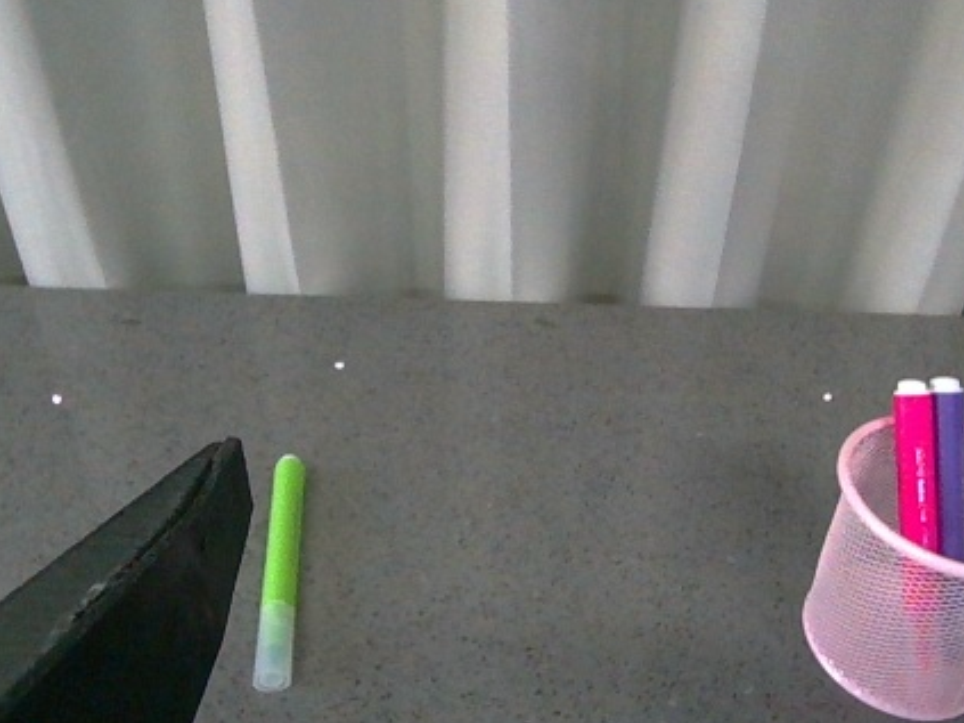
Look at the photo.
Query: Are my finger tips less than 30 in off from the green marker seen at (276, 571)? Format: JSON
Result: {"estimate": true}
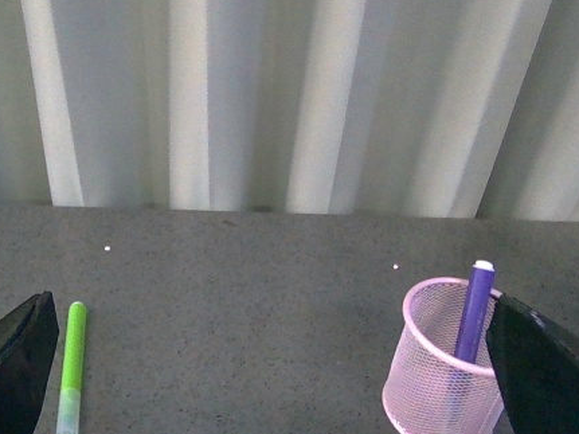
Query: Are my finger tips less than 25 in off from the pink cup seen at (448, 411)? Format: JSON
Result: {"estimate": true}
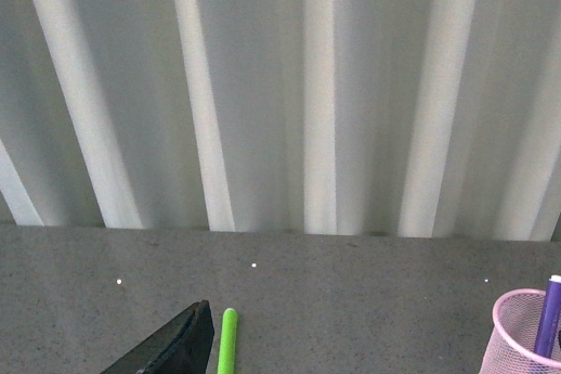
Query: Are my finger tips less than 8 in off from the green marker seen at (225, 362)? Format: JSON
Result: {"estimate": false}
